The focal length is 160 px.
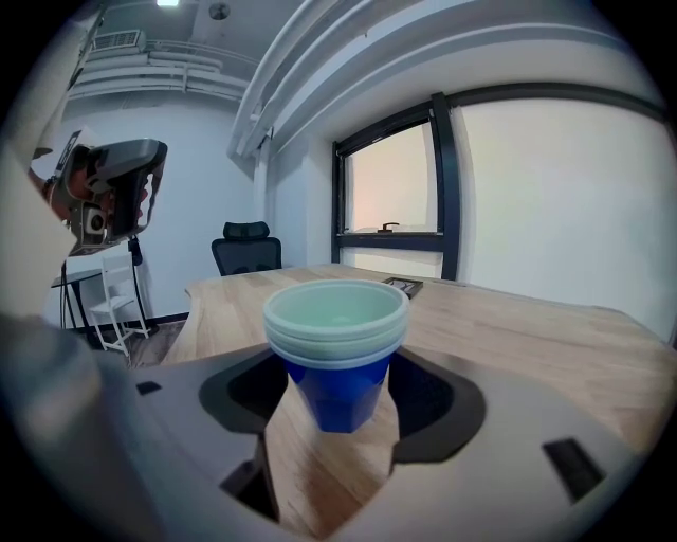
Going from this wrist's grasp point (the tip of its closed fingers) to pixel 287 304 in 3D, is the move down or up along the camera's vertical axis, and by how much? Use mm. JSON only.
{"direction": "up", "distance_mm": 31}

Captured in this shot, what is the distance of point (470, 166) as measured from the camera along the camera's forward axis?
0.637 m

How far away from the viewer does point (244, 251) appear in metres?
1.086

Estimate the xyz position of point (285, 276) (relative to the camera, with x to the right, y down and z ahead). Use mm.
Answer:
(-219, 48, 649)

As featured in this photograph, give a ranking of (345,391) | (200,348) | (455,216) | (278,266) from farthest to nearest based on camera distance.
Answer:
1. (278,266)
2. (455,216)
3. (200,348)
4. (345,391)

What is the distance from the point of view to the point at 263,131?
1197 mm

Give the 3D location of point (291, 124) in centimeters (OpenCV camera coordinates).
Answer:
(-44.2, -135.6, 120.9)

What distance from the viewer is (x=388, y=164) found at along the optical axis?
1.006 m

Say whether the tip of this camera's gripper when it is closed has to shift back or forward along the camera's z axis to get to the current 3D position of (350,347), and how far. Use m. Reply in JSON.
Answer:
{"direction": "back", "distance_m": 0.054}

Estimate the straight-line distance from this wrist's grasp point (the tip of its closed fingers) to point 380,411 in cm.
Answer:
10.5

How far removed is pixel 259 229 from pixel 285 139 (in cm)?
108.9

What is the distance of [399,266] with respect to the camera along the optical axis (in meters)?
1.032

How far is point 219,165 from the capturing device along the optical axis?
1500mm

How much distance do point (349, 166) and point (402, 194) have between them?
0.592m

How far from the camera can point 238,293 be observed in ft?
1.374

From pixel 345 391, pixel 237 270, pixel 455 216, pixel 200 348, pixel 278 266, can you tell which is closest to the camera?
pixel 345 391

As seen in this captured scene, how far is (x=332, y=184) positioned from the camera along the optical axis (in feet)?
4.328

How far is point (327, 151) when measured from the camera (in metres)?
1.236

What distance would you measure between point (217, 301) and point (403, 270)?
3.280 feet

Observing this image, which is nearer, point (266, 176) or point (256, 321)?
point (256, 321)

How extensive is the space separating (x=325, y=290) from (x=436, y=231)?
933mm

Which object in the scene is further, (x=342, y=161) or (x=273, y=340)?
(x=342, y=161)

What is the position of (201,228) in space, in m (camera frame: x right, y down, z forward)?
(-1.580, -0.433, 1.503)

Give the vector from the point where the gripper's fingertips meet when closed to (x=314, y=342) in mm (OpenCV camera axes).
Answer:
(-1, -26, -54)

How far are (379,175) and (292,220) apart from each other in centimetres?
83.7

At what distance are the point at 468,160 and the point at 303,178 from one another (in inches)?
46.45

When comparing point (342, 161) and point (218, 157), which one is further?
point (218, 157)
